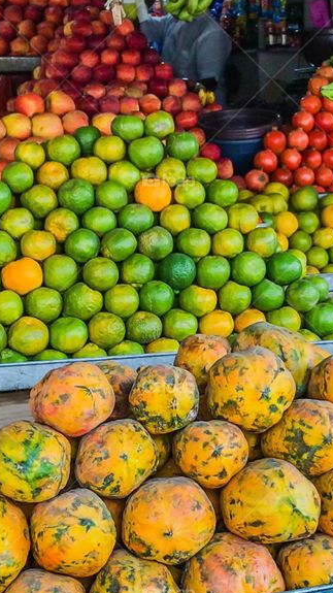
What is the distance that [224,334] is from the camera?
10.1 ft

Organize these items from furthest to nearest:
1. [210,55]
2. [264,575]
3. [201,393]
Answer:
[210,55]
[201,393]
[264,575]

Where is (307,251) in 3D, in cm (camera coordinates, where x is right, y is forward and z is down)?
(65, 433, -21)

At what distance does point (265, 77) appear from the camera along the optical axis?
321 inches

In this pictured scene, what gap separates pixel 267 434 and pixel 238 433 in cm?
12

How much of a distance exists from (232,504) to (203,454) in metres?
0.12

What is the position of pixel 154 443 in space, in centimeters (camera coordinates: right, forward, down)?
(-2, 186, 29)

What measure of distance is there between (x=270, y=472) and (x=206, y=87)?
21.3 feet

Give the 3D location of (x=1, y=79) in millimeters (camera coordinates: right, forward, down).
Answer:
(-1019, 6024, -1342)

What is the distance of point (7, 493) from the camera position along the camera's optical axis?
175 centimetres

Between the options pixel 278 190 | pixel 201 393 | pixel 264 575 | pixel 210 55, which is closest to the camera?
pixel 264 575

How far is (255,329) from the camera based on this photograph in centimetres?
210

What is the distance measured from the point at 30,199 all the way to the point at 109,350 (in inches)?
22.9

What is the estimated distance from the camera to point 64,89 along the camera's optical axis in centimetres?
502

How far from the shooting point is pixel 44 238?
10.1 ft

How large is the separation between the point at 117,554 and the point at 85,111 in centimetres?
291

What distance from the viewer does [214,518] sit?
5.87ft

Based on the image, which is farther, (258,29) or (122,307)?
(258,29)

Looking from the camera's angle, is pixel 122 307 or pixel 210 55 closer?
pixel 122 307

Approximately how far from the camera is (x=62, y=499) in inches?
68.7

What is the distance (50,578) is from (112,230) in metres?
1.63

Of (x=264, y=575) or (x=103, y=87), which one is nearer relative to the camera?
(x=264, y=575)

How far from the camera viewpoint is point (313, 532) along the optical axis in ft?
6.04
